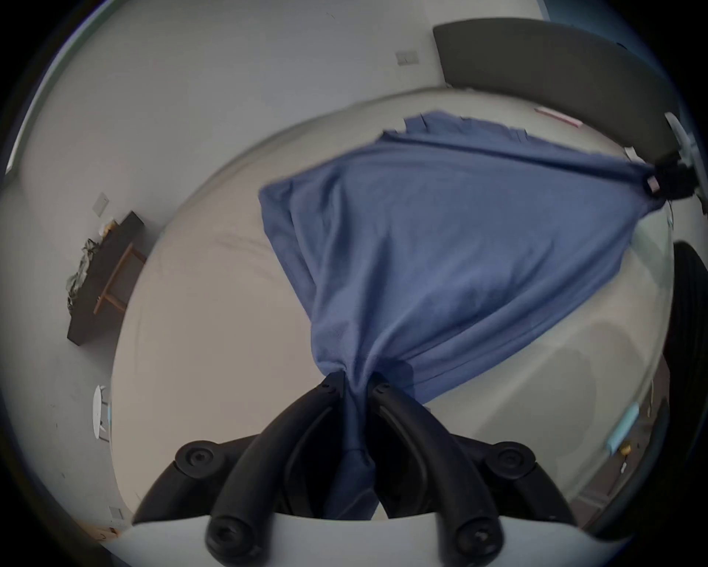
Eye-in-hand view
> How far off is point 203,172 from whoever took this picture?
35.8 inches from the camera.
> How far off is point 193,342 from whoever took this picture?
9.2 inches from the camera.
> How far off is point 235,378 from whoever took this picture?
7.2 inches from the camera.
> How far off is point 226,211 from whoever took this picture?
18.1 inches from the camera.
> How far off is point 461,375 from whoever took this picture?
4.8 inches from the camera.
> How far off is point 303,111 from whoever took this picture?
35.4 inches from the camera.
